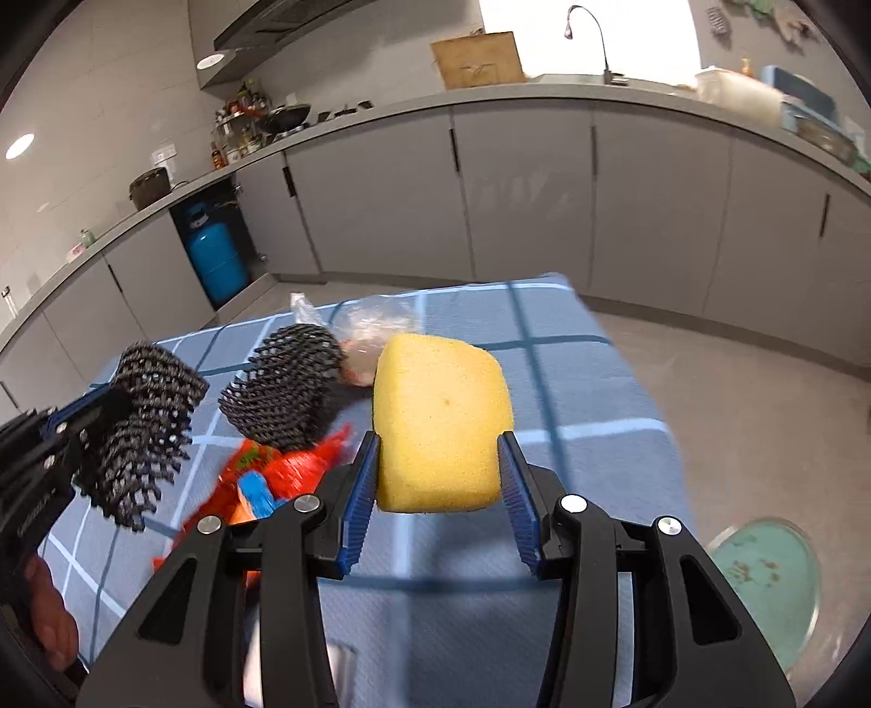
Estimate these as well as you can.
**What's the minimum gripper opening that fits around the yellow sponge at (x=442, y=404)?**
0.054 meters

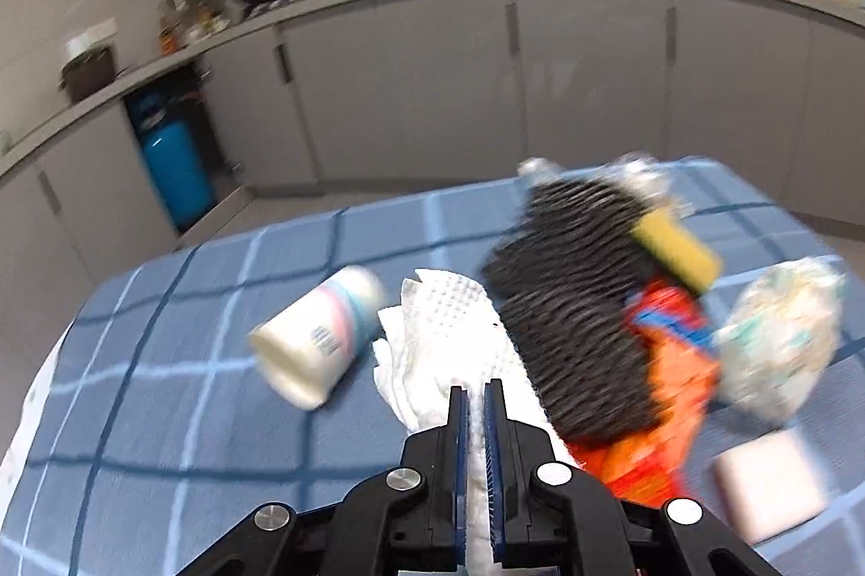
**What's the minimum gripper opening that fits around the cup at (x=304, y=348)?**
0.057 meters

